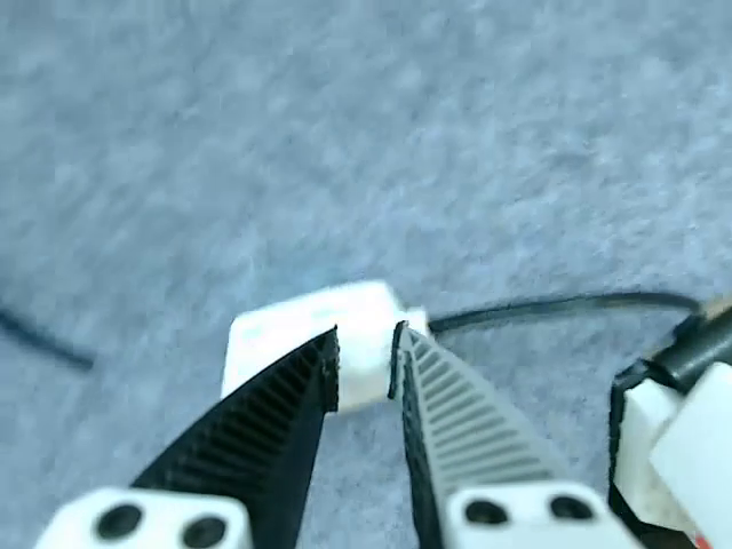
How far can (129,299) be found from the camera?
0.502 ft

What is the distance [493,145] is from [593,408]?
109mm

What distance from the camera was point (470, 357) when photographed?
175 millimetres

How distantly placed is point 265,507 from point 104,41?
110mm

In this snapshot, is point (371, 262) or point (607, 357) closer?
point (371, 262)

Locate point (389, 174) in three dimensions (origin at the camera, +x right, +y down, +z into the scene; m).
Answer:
(0.007, -0.028, 0.144)

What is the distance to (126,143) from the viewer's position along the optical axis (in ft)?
0.437

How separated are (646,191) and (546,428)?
0.092 m

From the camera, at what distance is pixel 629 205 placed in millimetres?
157

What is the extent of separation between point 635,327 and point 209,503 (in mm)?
155

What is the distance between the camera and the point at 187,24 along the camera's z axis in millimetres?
122

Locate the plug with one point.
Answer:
(287, 332)

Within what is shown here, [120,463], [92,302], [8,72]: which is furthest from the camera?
[120,463]

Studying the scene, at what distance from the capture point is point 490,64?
0.134 metres

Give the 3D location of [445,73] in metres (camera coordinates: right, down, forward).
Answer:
(0.021, -0.052, 0.134)

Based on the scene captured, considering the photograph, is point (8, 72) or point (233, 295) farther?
point (233, 295)

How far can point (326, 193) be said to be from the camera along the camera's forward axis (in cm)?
14.5

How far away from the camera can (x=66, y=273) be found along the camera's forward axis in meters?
0.148
